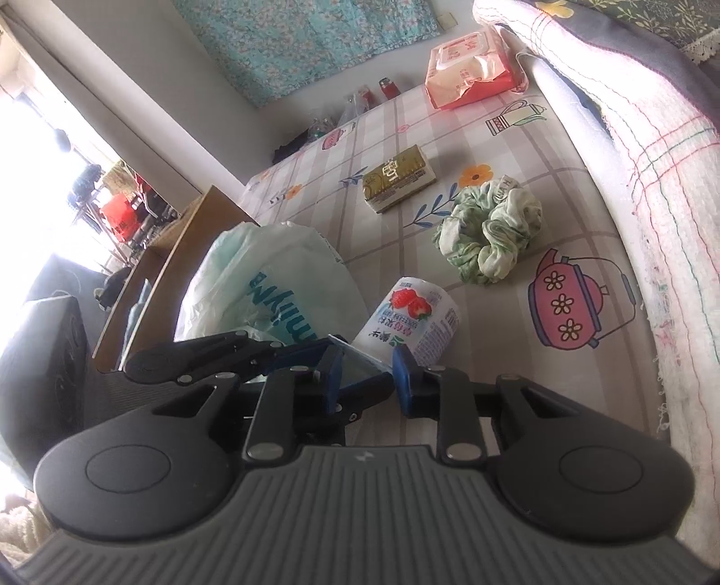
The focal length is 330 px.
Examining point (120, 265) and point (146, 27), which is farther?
point (120, 265)

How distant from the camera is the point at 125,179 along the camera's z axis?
7.575 ft

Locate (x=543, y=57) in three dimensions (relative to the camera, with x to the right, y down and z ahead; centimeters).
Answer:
(20.1, -24.2, 28.4)

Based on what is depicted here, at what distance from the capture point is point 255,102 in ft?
6.12

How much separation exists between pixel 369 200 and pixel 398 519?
1.074 ft

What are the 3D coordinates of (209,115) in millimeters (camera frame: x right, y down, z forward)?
(-864, -875, 1588)

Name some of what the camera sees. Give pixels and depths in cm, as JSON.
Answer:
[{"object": "wooden board", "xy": [180, 252], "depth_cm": 39.2}, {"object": "green scrunchie", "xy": [491, 230], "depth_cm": 21.0}, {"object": "white plastic bag", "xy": [266, 279], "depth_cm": 26.0}, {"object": "yogurt cup", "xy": [414, 315], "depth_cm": 20.0}]

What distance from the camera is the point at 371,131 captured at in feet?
1.71

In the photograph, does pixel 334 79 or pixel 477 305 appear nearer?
pixel 477 305

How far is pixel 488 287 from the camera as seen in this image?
0.23 m

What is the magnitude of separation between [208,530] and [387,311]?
0.582ft

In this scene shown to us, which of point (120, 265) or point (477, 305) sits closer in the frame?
point (477, 305)

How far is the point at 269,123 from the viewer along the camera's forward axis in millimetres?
1990

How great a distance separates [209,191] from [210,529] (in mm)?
490

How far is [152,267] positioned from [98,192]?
7.753ft

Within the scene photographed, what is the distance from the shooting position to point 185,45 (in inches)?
58.32

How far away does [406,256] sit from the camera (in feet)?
0.99

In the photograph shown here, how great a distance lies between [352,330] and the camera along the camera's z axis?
262 millimetres
